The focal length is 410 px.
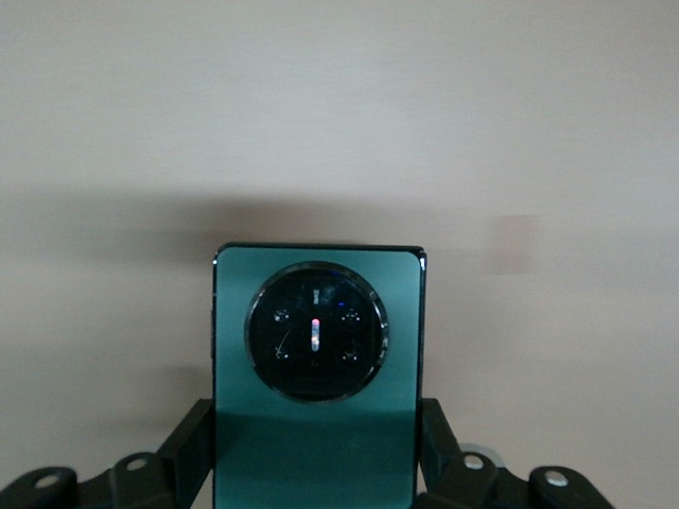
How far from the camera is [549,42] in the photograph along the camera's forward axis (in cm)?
18.4

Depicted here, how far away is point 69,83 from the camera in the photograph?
162 millimetres

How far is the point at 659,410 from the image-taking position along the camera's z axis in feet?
0.77

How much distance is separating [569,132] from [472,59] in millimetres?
59

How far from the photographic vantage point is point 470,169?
191 millimetres

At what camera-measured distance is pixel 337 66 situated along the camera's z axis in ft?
0.57

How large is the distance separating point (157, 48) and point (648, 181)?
0.24m

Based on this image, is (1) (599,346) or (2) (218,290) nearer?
(2) (218,290)

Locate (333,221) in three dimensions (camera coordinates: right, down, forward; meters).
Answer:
(-0.004, -0.017, 0.188)

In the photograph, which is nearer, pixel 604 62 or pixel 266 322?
pixel 266 322

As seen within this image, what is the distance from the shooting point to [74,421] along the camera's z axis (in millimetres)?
189

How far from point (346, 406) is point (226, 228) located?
0.308 ft

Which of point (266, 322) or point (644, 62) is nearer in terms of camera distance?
point (266, 322)

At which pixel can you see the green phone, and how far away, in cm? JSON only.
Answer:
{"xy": [318, 383], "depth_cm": 13.2}

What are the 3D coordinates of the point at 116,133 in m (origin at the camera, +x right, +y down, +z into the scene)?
(-0.093, -0.052, 0.168)

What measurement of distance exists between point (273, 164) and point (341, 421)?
0.356 feet

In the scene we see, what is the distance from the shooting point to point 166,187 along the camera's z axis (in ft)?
0.57

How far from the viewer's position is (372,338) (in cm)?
13.1
